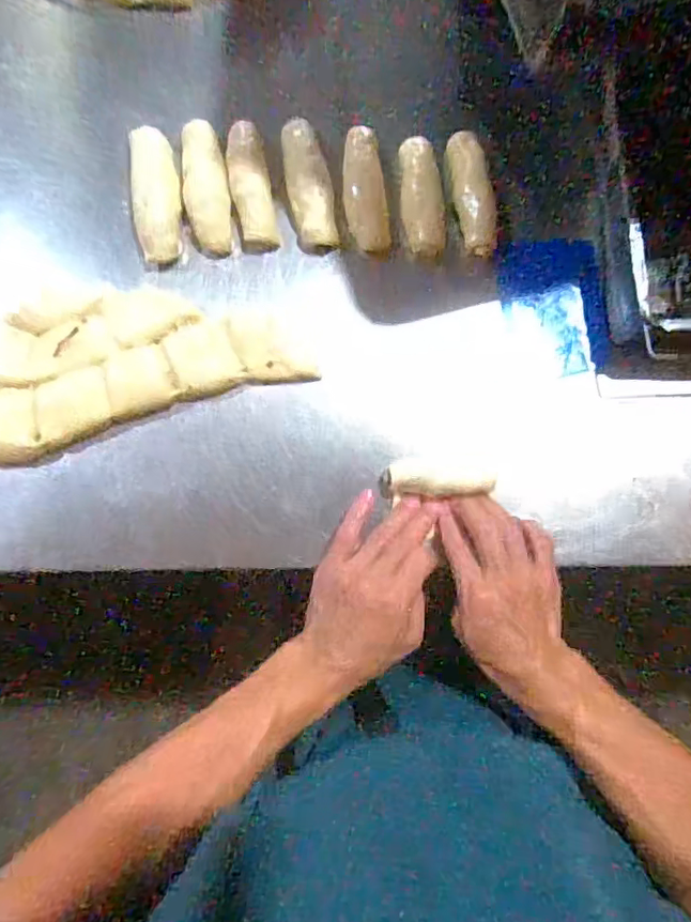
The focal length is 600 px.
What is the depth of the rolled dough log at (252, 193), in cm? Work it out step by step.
Edge pixels: (238, 119), (263, 250)
Real span ~ 10.7 cm
Span in the image = sqrt((263 - 238)**2 + (250 - 119)**2) = 133 px
Distance = focal length * real span / span in the image = 600 * 10.7 / 133 = 48.3 cm
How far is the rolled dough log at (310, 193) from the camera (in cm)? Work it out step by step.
Edge pixels: (298, 117), (319, 251)
Real span ~ 11.0 cm
Span in the image = sqrt((319 - 298)**2 + (251 - 117)**2) = 136 px
Distance = focal length * real span / span in the image = 600 * 11.0 / 136 = 48.5 cm
